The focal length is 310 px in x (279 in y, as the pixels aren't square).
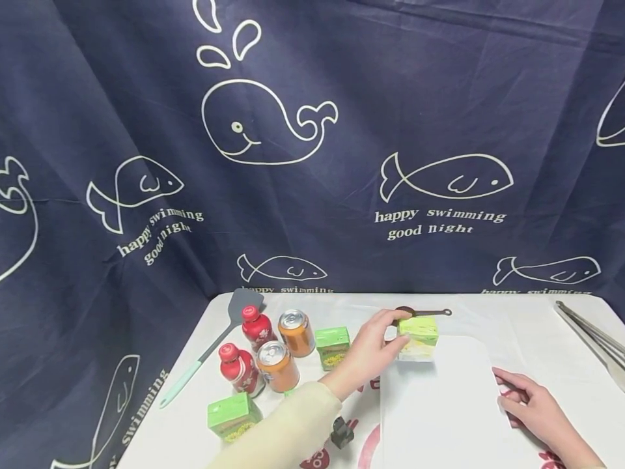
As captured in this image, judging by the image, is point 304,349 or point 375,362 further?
point 304,349

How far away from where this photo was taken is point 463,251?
2.146 feet

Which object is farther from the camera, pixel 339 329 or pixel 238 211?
pixel 238 211

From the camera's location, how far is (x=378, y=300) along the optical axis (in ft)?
2.541

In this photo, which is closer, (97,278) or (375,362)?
(375,362)

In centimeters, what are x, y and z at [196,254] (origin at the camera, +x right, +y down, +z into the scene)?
(-28.8, 5.6, 80.3)

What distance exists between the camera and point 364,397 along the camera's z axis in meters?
0.586

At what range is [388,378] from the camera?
23.26 inches

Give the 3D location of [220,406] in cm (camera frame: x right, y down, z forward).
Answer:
(-14.9, 31.3, 52.2)

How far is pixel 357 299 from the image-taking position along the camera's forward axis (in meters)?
0.789

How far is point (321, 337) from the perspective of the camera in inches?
23.27

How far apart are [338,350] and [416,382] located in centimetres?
16.5

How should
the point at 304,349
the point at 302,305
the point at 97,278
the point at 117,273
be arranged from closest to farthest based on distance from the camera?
1. the point at 97,278
2. the point at 117,273
3. the point at 304,349
4. the point at 302,305

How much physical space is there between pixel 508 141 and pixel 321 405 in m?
0.509

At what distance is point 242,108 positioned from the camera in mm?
495

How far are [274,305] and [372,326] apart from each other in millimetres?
394

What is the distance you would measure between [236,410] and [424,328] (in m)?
0.344

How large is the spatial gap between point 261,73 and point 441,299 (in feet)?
2.169

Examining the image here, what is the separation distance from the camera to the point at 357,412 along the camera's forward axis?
0.569 metres

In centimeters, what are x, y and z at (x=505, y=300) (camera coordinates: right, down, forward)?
(47.7, 18.1, 71.2)

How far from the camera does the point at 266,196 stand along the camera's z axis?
0.615m

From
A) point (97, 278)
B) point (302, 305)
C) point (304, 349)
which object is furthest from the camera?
point (302, 305)

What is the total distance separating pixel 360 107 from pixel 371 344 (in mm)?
416
